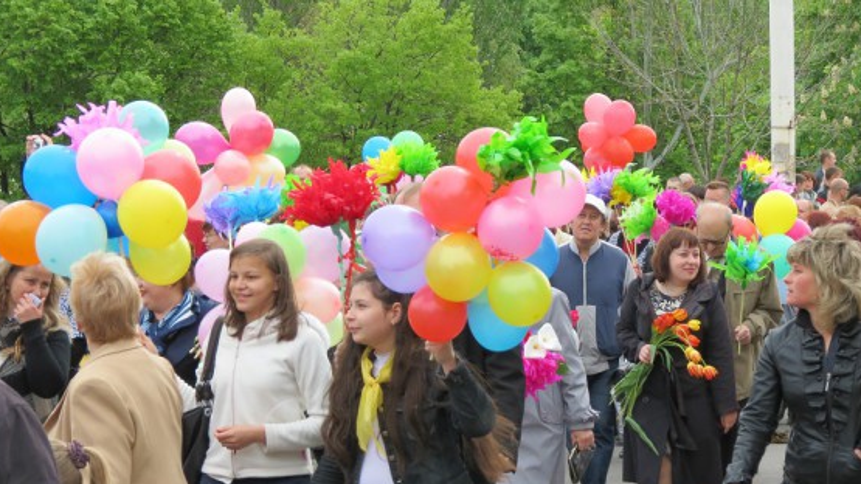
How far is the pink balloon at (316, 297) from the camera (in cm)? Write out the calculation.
Edge pixels: (297, 299), (342, 299)
Actual size ≈ 19.3 cm
Size in the image = 342 - 297 = 45 px
Focal length ≈ 2630 px
Depth = focal length * actual size / size in the image = 2630 * 19.3 / 45 = 1128.0 cm
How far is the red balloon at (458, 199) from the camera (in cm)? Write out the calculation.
Edge pixels: (419, 199), (488, 199)
Actual size ≈ 21.8 cm
Size in the image = 488 - 419 = 69 px
Depth = focal length * actual size / size in the image = 2630 * 21.8 / 69 = 830.9 cm
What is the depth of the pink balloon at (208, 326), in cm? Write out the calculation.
Edge pixels: (221, 306), (198, 344)
Actual size ≈ 18.8 cm
Size in the image = sqrt((221 - 198)^2 + (344 - 306)^2) = 44 px
Depth = focal length * actual size / size in the image = 2630 * 18.8 / 44 = 1123.7 cm
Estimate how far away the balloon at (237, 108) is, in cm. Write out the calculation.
Edge pixels: (221, 119), (253, 94)
Actual size ≈ 24.0 cm
Size in the image = sqrt((253 - 221)^2 + (119 - 94)^2) = 41 px
Depth = focal length * actual size / size in the image = 2630 * 24.0 / 41 = 1539.5 cm
